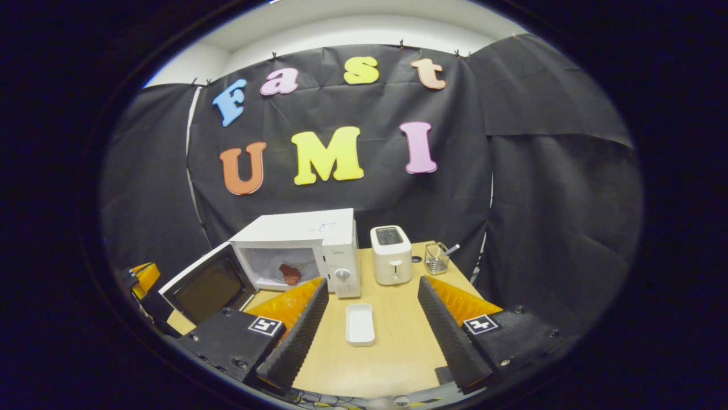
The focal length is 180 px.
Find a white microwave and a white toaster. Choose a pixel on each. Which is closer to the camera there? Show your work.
White microwave: at (302, 242), depth ≈ 46.8 cm
White toaster: at (391, 254), depth ≈ 54.0 cm
Comparison: 46.8 < 54.0
Closer: white microwave
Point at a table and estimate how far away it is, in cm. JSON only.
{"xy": [398, 341], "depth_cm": 33.8}
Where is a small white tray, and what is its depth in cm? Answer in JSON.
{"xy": [360, 323], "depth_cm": 40.6}
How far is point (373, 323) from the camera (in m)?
0.417
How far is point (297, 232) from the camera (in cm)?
51.9
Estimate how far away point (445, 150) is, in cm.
87.1
